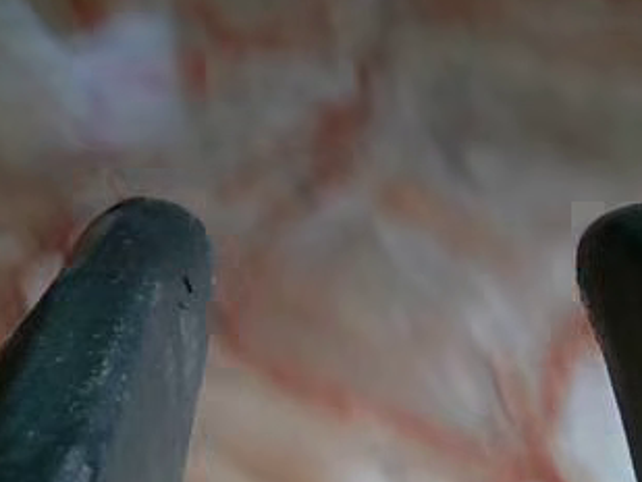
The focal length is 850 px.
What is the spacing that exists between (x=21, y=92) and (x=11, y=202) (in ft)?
0.279

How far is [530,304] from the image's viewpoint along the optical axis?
1.218 feet

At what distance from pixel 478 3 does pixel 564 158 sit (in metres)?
0.143

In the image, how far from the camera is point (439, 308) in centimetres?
37.0

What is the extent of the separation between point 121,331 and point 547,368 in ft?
1.001

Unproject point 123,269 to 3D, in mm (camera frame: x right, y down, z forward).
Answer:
(-18, 3, 79)

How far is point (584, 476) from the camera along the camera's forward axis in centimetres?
32.0

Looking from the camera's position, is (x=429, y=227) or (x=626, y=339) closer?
(x=626, y=339)

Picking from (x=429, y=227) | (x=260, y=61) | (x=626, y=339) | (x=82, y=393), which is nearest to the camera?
(x=82, y=393)

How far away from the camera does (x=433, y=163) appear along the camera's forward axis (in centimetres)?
42.7

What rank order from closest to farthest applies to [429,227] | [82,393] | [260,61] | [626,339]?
[82,393], [626,339], [429,227], [260,61]

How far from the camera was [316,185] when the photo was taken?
41.8 cm

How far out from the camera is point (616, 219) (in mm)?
98

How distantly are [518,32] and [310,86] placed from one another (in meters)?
0.136

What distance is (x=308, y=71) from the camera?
474 millimetres

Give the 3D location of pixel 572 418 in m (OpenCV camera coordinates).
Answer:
(0.102, 0.072, 0.336)

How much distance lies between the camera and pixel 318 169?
425 mm

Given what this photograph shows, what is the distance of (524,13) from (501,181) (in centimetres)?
15.0

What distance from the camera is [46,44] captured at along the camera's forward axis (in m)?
0.493

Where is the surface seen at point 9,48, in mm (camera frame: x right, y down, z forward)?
(-183, -113, 491)

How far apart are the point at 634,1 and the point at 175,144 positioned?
309mm

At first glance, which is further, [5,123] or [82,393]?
[5,123]

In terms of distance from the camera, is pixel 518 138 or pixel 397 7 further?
pixel 397 7
